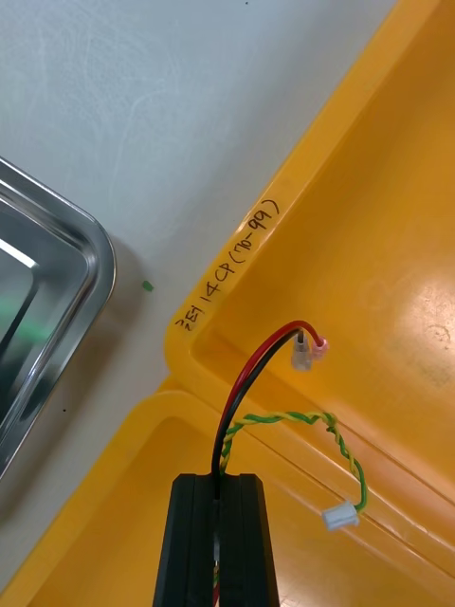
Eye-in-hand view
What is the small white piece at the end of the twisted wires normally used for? Plugging in an electrical connection
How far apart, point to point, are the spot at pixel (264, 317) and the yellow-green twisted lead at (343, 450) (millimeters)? 95
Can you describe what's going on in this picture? A dark gripper at the bottom holds a bundle of wires, one pair red and black and the other twisted yellow and green, above orange-yellow plastic trays. One tray has handwriting on its rim. A shiny metal tray sits at the left on a pale, scratched surface.
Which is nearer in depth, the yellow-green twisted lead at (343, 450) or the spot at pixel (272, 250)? yellow-green twisted lead at (343, 450)
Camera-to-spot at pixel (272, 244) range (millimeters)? 249
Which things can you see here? Plastic trays, a metal tray, wires with connectors, a gripper
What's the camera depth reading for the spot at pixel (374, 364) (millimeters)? 254
